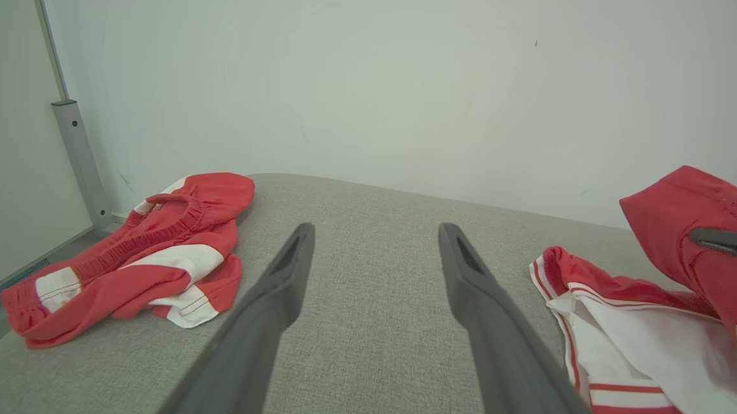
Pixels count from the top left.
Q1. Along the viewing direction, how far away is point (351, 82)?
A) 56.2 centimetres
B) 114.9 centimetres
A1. A

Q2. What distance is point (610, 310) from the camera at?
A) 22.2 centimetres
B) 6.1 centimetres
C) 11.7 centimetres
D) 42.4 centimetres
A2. A

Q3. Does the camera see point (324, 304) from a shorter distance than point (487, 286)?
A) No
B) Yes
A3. A

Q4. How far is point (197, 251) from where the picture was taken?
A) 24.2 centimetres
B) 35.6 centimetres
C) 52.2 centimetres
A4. A

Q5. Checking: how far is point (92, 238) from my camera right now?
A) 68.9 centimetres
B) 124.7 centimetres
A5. A

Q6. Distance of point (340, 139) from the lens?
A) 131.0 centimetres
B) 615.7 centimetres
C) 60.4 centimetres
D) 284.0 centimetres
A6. C

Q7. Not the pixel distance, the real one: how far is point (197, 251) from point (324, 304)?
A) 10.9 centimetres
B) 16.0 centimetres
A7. A

